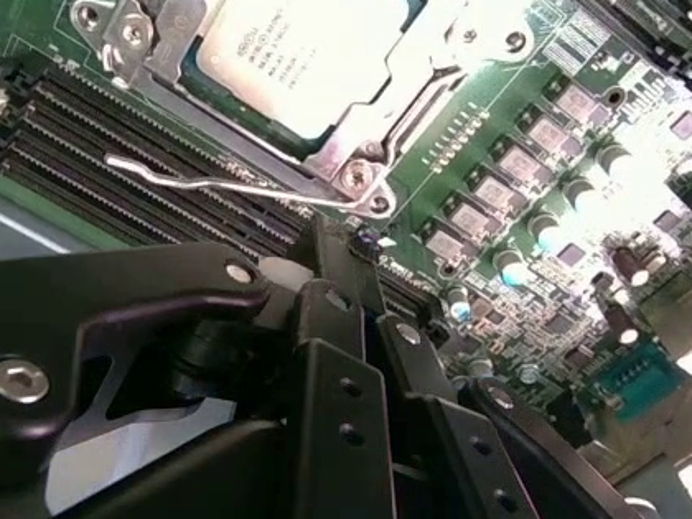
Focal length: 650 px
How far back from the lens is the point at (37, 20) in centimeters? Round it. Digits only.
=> 17
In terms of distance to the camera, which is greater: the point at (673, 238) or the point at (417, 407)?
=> point at (673, 238)
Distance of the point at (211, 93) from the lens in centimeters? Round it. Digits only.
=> 17
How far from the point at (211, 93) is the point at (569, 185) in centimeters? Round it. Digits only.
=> 10
